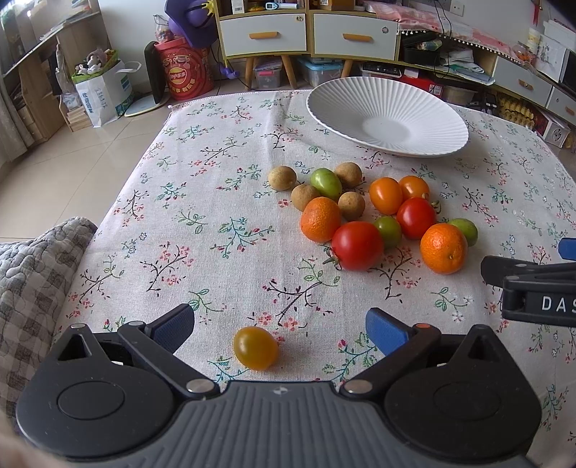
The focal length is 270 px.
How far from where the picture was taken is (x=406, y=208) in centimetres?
20.8

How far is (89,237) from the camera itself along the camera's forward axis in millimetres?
261

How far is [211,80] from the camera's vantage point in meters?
1.14

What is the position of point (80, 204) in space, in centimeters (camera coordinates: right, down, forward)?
(-75.1, -15.9, 80.0)

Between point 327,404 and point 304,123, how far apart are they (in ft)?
1.15

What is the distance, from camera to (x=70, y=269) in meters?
0.23

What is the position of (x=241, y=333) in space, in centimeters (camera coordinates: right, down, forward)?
(-2.5, 5.6, 16.6)

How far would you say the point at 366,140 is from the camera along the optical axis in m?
0.27

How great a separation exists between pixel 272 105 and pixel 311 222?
0.819 feet

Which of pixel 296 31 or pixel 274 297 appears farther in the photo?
pixel 296 31

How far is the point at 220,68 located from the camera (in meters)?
1.08

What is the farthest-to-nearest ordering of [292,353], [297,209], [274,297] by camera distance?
[297,209] > [274,297] > [292,353]

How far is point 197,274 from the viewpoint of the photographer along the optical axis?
8.58 inches

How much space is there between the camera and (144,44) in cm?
104.3

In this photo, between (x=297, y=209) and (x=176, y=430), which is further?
(x=297, y=209)

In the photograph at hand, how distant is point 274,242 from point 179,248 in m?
0.09

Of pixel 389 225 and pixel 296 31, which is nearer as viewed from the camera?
pixel 389 225

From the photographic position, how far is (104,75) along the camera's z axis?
3.046ft

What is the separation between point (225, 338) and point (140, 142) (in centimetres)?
109.6

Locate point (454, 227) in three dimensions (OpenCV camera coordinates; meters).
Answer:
(0.137, -0.015, 0.178)

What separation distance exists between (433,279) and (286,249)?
128 millimetres

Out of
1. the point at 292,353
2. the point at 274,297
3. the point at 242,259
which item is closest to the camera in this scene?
the point at 292,353

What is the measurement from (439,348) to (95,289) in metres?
0.27
